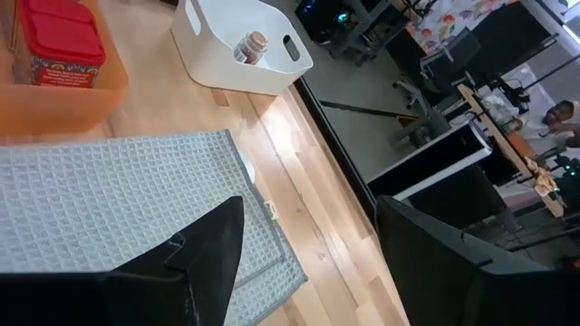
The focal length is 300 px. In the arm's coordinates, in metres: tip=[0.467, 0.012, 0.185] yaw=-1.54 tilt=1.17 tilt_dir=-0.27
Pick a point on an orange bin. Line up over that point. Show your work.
Orange bin: at (41, 109)
Going straight down, the gripper lands at: (157, 316)
Gap right in the picture ≈ -0.135 m
Gap up in the picture ≈ 0.115 m
Picture right, in the arm's axes = (cos(yaw), sin(yaw)) = (cos(-1.54), sin(-1.54)) = (0.031, -1.000)
Picture up, in the arm's axes = (-sin(yaw), cos(yaw)) = (1.000, 0.031)
Move = gap right × picture right + gap up × picture up = -0.135 × (0.031, -1.000) + 0.115 × (1.000, 0.031) = (0.111, 0.139) m
Target = tip + move = (0.467, 0.012) + (0.111, 0.139) = (0.578, 0.151) m
Length of the move = √(0.111² + 0.139²) = 0.178 m
Already lined up (within 0.02 m)? 0.178 ≥ 0.02, so no
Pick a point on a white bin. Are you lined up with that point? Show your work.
White bin: at (206, 39)
Going straight down, the gripper lands at: (157, 316)
Gap right in the picture ≈ -0.046 m, after correcting for the viewing angle (in raw pixels, the point is right of the landing spot)
Gap up in the picture ≈ 0.294 m
Picture right, in the arm's axes = (cos(yaw), sin(yaw)) = (cos(-1.54), sin(-1.54)) = (0.031, -1.000)
Picture up, in the arm's axes = (-sin(yaw), cos(yaw)) = (1.000, 0.031)
Move = gap right × picture right + gap up × picture up = -0.046 × (0.031, -1.000) + 0.294 × (1.000, 0.031) = (0.293, 0.055) m
Target = tip + move = (0.467, 0.012) + (0.293, 0.055) = (0.760, 0.067) m
Length of the move = √(0.293² + 0.055²) = 0.298 m
Lined up (within 0.02 m)? 0.298 ≥ 0.02, so no
